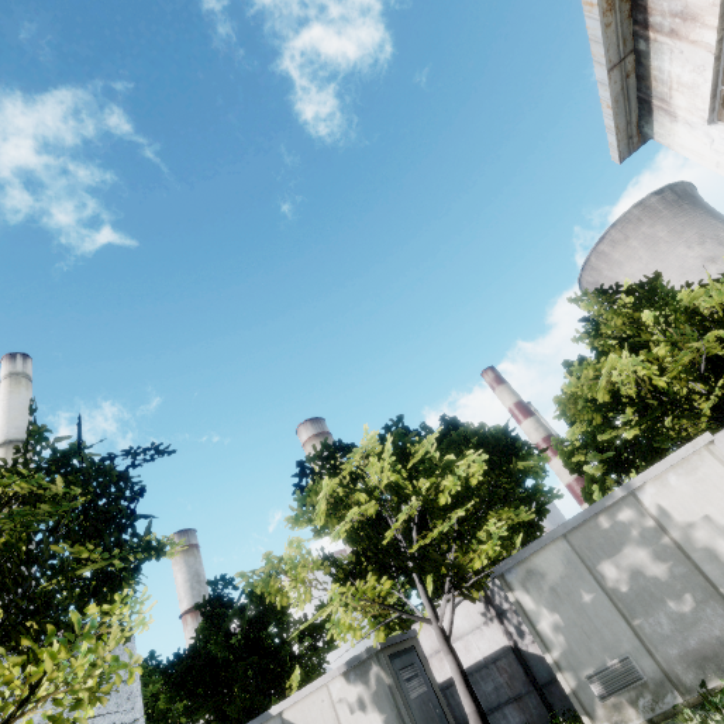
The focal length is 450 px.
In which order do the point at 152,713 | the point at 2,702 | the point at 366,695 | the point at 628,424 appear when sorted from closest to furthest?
the point at 2,702 → the point at 366,695 → the point at 628,424 → the point at 152,713

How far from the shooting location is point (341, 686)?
39.2ft

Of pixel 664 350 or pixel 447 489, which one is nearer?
pixel 447 489

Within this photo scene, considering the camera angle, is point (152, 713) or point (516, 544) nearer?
point (516, 544)

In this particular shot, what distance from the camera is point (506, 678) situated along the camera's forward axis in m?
13.4

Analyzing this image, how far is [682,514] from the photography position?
953 centimetres

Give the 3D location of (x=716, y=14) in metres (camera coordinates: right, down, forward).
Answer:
(5.96, -5.88, 7.61)

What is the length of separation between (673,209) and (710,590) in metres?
85.1

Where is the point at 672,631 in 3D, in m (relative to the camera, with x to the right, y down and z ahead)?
(5.89, 5.12, 9.09)

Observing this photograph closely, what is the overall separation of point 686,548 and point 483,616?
22.6ft

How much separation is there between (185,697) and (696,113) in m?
25.7

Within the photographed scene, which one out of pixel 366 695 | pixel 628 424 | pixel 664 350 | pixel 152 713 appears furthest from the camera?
pixel 152 713

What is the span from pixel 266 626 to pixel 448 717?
13.8 meters

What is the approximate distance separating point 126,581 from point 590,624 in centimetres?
954

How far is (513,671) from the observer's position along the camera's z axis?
44.0 ft

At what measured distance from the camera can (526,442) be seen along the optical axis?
1922 centimetres

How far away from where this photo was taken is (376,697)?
11.4 m

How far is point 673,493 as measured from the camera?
9698mm

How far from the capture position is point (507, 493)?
11653 mm

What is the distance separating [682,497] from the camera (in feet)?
31.5

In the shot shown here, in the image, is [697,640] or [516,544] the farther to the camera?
[516,544]

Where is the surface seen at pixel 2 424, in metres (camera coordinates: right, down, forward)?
(-24.65, 4.22, 30.00)

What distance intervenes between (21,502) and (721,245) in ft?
292
